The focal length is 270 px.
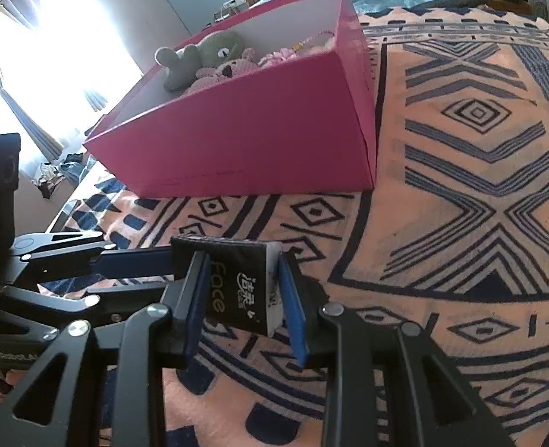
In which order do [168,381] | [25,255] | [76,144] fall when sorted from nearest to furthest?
[25,255]
[168,381]
[76,144]

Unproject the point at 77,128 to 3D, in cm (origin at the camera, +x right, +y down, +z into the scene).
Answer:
(-177.5, -82.7, 180.4)

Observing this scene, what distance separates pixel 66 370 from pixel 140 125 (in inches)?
7.26

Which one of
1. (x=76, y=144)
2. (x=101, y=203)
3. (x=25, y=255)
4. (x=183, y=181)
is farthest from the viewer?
(x=76, y=144)

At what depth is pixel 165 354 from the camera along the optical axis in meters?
0.065

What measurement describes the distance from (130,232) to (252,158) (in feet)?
0.612

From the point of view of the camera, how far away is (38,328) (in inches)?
2.67

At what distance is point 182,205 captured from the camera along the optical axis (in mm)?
263

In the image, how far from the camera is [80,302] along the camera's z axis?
0.089 m

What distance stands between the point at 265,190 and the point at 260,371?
5.39 inches

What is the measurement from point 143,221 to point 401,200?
0.262 metres

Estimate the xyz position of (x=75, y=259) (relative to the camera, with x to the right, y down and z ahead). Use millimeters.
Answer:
(-123, 27, 131)

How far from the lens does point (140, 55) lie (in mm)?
1895

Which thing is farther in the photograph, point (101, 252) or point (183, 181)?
point (183, 181)

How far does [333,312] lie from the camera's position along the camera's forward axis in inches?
3.13

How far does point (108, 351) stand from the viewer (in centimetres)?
6.1

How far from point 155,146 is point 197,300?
0.536 ft

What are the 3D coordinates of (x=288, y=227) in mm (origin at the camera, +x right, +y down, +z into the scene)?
(10, 3, 195)

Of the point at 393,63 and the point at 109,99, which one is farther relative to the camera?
the point at 109,99

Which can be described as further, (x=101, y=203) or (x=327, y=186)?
(x=101, y=203)

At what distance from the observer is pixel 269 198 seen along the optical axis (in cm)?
21.7

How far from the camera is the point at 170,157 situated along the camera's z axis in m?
0.208

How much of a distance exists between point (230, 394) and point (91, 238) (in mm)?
139
